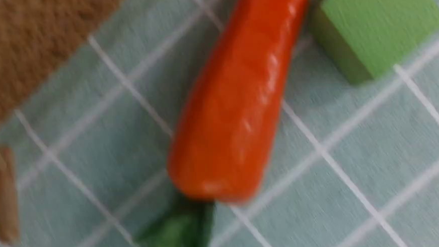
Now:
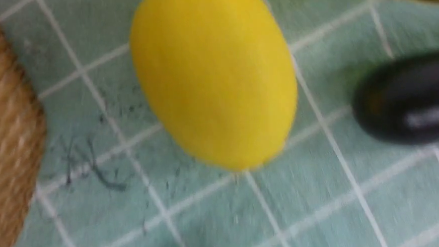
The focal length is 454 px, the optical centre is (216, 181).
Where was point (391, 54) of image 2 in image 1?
out of view
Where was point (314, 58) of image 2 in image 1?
out of view
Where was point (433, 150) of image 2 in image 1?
out of view
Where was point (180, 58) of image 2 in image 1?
out of view
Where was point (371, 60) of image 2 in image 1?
out of view
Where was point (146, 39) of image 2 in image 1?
out of view
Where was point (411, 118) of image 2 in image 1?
out of view
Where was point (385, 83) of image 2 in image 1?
out of view
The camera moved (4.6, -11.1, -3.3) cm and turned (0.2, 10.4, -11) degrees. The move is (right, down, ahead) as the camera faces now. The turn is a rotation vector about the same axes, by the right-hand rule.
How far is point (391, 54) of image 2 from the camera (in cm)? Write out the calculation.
Match in image 1: out of view, so can't triangulate
Estimated depth ≈ 25.4 cm
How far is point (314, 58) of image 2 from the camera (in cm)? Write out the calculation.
Match in image 1: out of view, so can't triangulate
Estimated depth ≈ 25.2 cm
